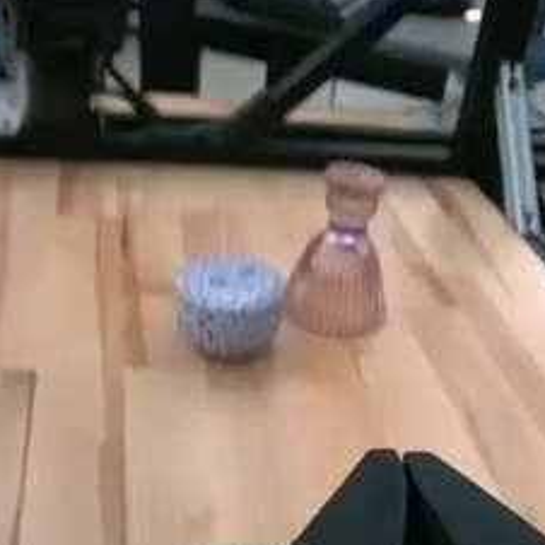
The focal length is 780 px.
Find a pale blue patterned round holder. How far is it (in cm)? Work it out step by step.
Location: (225, 283)
Opposite edges: (230, 256), (230, 360)
Size in the image = 360 - 256 = 104 px
True size ≈ 6.2 cm
Depth = focal length · true size / size in the image = 780 · 6.2 / 104 = 46.5 cm
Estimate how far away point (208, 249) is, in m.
0.552
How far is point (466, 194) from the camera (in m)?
0.706
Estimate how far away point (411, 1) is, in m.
0.625
